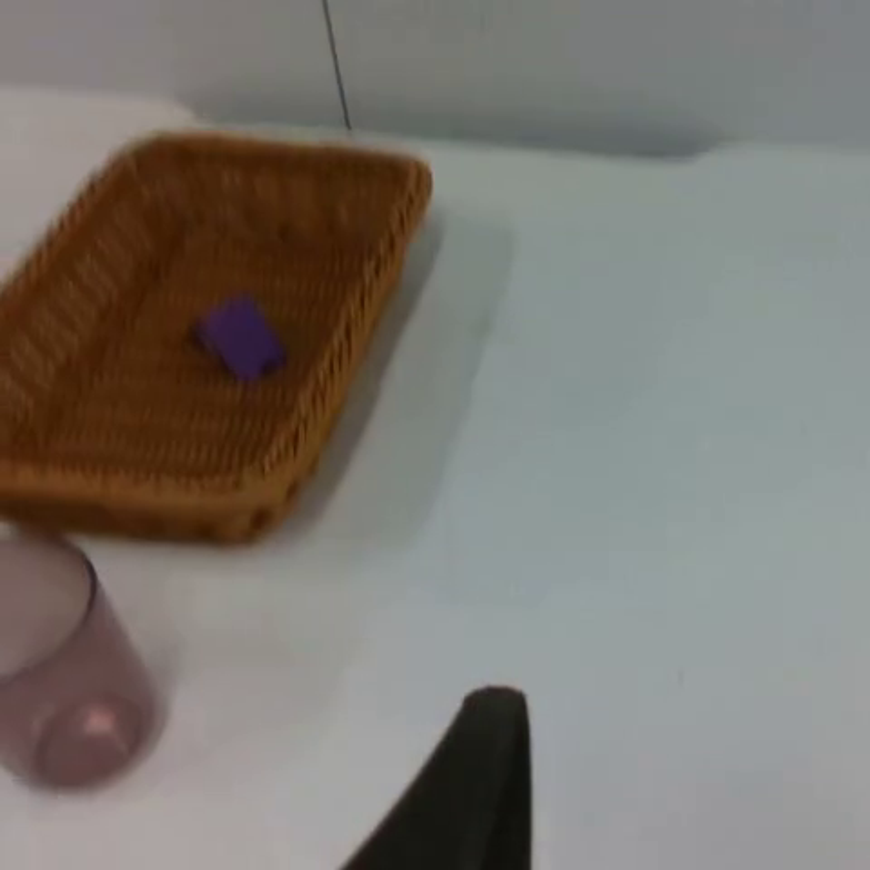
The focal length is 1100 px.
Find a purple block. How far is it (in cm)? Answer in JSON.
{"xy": [238, 338], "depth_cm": 61.6}
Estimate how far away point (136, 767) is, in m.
0.461
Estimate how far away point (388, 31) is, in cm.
78.8
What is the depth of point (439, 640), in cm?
50.3
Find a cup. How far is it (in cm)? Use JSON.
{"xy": [55, 662], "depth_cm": 40.5}
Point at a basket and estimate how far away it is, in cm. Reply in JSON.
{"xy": [183, 499], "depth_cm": 50.0}
